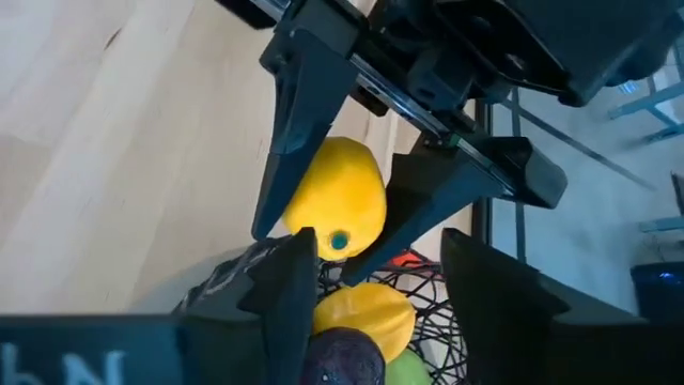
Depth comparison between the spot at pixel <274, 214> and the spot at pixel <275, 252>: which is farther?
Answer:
the spot at pixel <274, 214>
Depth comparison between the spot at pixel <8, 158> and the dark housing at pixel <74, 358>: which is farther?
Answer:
the spot at pixel <8, 158>
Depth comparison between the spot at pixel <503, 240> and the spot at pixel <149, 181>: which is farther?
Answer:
the spot at pixel <503, 240>
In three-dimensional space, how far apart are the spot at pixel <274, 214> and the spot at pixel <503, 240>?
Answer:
180.8 cm
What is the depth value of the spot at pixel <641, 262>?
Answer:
231.8 cm
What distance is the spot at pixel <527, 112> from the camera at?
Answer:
216.4 cm
